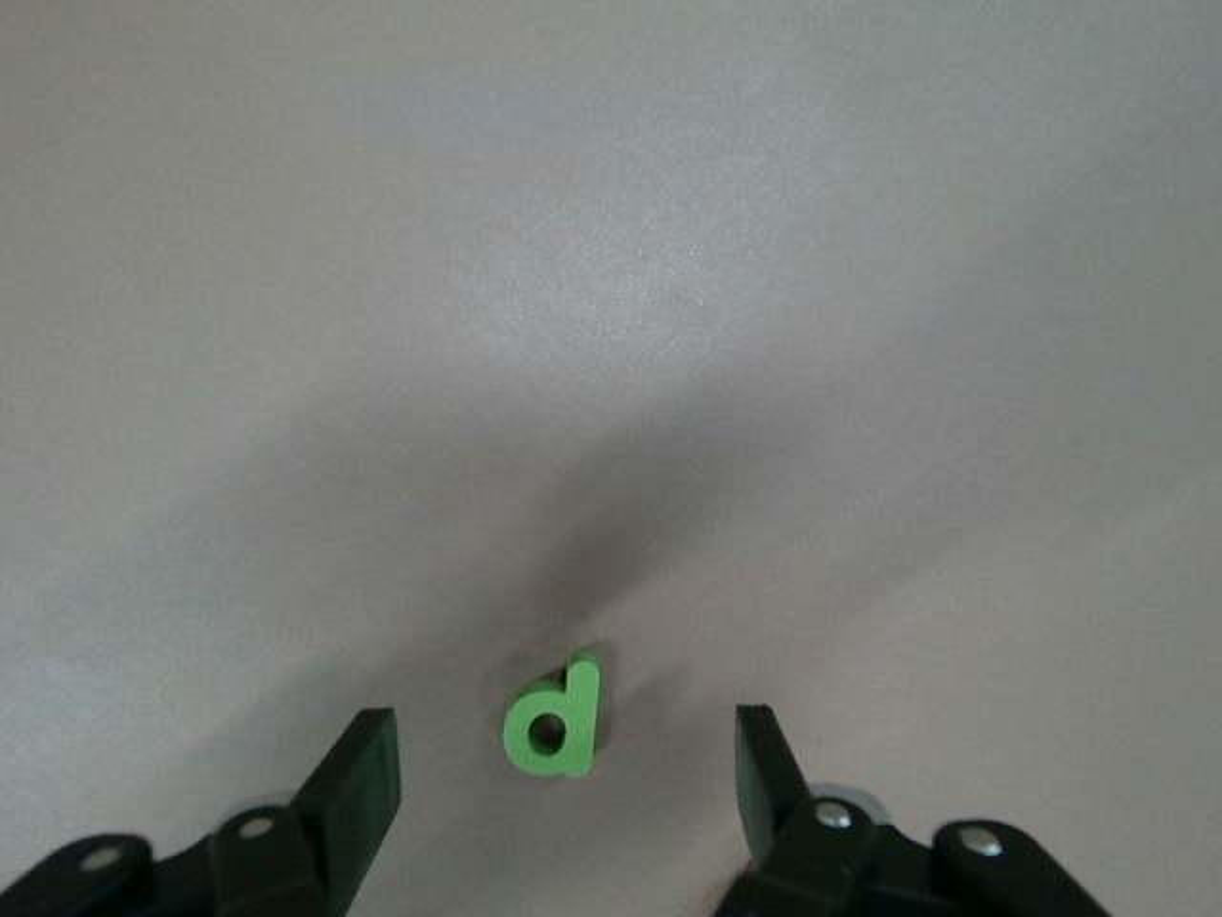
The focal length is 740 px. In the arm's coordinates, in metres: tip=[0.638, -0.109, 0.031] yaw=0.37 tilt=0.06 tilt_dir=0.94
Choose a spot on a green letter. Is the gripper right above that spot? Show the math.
Green letter: at (556, 719)
Spot straight below the gripper: (567, 678)
Gap right in the image ≈ -0.003 m
Gap up in the image ≈ -0.014 m
Image right, in the arm's axes = (cos(yaw), sin(yaw)) = (cos(0.37), sin(0.37)) = (0.932, 0.362)
Image up, in the arm's axes = (-sin(yaw), cos(yaw)) = (-0.362, 0.932)
Move = gap right · image right + gap up · image up = -0.003 · (0.932, 0.362) + (-0.014) · (-0.362, 0.932) = (0.002, -0.014) m
Target = tip + move = (0.638, -0.109) + (0.002, -0.014) = (0.640, -0.123) m
Length of the move = √(0.002² + (-0.014)²) = 0.014 m
Lined up (within 0.02 m)? 0.014 < 0.02, so yes
